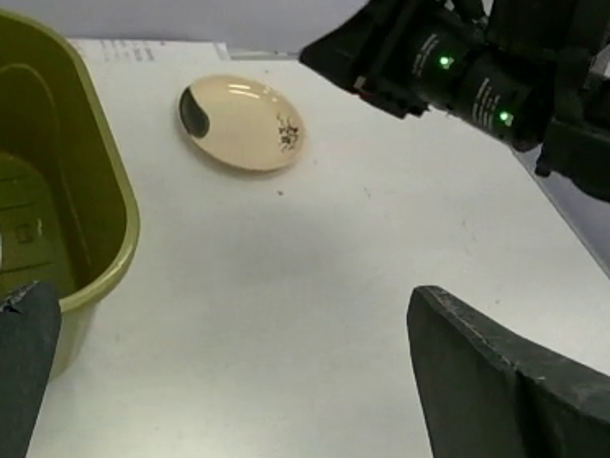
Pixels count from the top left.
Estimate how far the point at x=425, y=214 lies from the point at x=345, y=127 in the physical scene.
about 150 millimeters
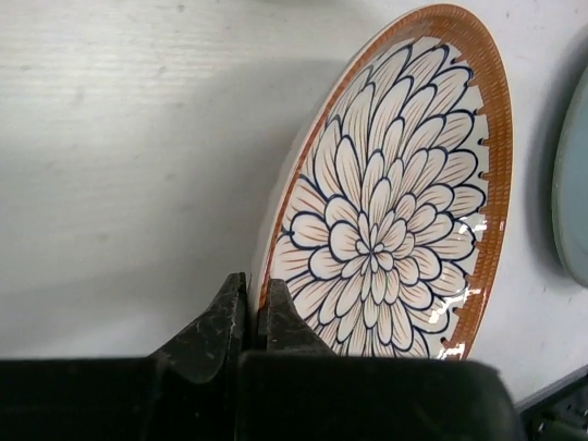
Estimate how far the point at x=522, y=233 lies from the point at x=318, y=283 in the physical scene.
about 226 millimeters
